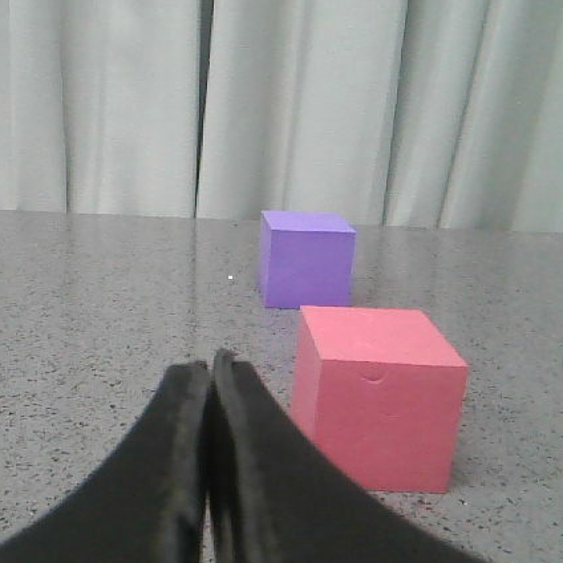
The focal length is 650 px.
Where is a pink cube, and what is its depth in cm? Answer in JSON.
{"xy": [380, 384], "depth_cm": 26.3}
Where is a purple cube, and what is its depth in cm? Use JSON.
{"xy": [306, 247], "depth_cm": 46.2}
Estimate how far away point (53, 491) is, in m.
0.267
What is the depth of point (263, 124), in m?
0.716
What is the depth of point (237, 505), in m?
0.082
